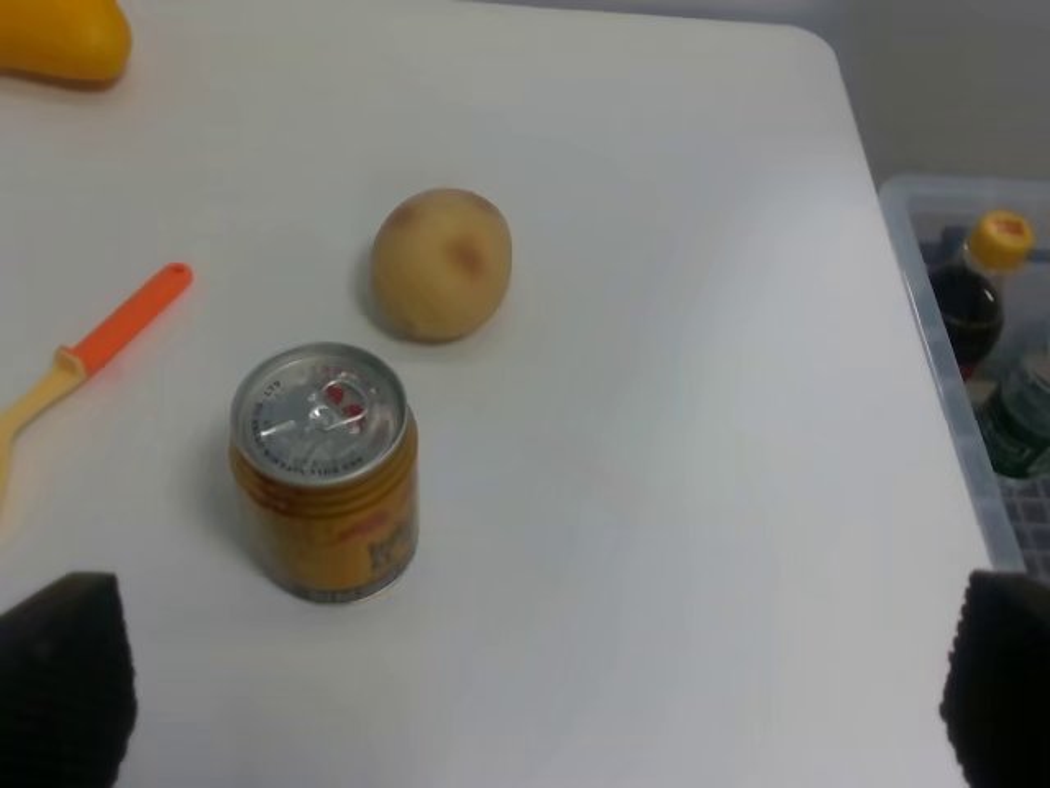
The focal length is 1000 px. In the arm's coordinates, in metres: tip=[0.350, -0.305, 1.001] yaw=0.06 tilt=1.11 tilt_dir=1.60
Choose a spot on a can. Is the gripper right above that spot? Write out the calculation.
Can: at (325, 468)
Where the gripper would land: below the image
Offset right in the image ≈ -0.052 m
Offset up in the image ≈ 0.143 m
Image right, in the arm's axes = (cos(yaw), sin(yaw)) = (cos(0.06), sin(0.06)) = (0.998, 0.060)
Image up, in the arm's axes = (-sin(yaw), cos(yaw)) = (-0.060, 0.998)
Move = offset right * image right + offset up * image up = -0.052 * (0.998, 0.060) + 0.143 * (-0.060, 0.998) = (-0.060, 0.140) m
Target = tip + move = (0.350, -0.305) + (-0.060, 0.140) = (0.290, -0.165) m
Length of the move = sqrt((-0.060)^2 + 0.140^2) = 0.152 m
Lined up (within 0.02 m)? 0.152 >= 0.02, so no
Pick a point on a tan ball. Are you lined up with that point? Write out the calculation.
Tan ball: at (442, 265)
Where the gripper would land: below the image
Offset right in the image ≈ -0.019 m
Offset up in the image ≈ 0.280 m
Image right, in the arm's axes = (cos(yaw), sin(yaw)) = (cos(0.06), sin(0.06)) = (0.998, 0.060)
Image up, in the arm's axes = (-sin(yaw), cos(yaw)) = (-0.060, 0.998)
Move = offset right * image right + offset up * image up = -0.019 * (0.998, 0.060) + 0.280 * (-0.060, 0.998) = (-0.036, 0.278) m
Target = tip + move = (0.350, -0.305) + (-0.036, 0.278) = (0.314, -0.027) m
Length of the move = sqrt((-0.036)^2 + 0.278^2) = 0.280 m
Lined up (within 0.02 m)? 0.280 >= 0.02, so no
